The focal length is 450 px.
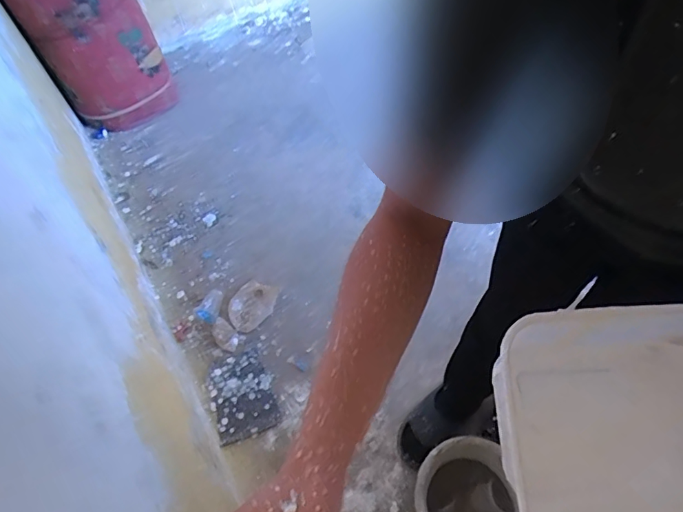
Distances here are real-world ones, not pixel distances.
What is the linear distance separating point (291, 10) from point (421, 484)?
2.114 m

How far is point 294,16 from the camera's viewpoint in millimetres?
2165

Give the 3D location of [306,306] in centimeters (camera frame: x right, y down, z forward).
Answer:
(-10.5, 15.0, 134.3)

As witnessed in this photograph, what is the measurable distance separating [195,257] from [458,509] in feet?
3.288

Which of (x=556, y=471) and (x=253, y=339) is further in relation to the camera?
(x=253, y=339)

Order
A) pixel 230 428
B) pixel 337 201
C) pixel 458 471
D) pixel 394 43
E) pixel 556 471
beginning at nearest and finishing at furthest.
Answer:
pixel 556 471, pixel 458 471, pixel 230 428, pixel 337 201, pixel 394 43

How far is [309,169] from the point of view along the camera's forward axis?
1.643 meters

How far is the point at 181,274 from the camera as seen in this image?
4.562 ft

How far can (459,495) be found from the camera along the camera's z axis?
1011 mm

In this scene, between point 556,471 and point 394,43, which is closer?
point 556,471

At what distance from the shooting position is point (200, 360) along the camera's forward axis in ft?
4.101

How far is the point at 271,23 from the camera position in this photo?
6.980ft

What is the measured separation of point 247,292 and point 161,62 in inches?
36.56

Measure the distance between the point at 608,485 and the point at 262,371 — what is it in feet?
3.462

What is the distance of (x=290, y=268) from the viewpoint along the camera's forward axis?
1.389m

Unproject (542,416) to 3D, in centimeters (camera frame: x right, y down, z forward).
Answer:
(12.2, 9.7, 27.4)

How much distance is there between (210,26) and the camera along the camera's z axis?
1.989 meters

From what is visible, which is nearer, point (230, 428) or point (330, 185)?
point (230, 428)

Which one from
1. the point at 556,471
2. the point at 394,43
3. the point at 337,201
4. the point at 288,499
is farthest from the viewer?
the point at 394,43

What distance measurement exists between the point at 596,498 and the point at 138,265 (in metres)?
1.362

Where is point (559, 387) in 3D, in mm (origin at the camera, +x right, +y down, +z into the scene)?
(136, 82, 281)

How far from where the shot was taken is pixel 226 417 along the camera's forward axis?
117.8 cm

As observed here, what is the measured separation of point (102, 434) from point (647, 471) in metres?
1.915
